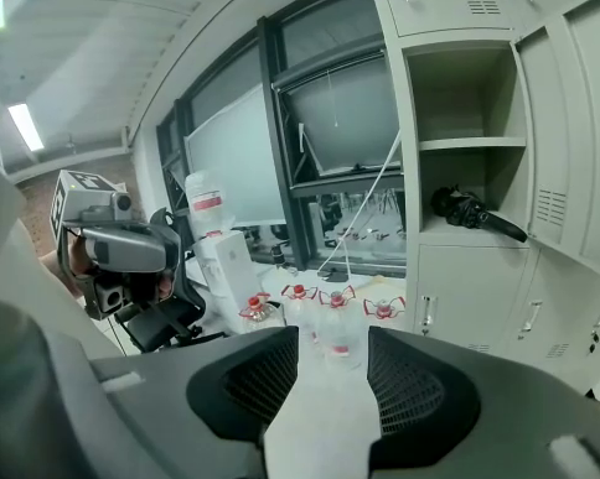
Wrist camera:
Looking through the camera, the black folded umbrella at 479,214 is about 1 ft away.
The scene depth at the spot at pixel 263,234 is 7 ft.
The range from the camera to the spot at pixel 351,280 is 4 ft.
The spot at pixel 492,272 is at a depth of 1 ft.
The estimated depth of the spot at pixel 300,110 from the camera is 4 ft.
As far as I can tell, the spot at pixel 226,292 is 4 ft from the camera.
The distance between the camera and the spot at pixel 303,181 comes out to 5 ft.
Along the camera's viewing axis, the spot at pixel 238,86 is 5 ft out.
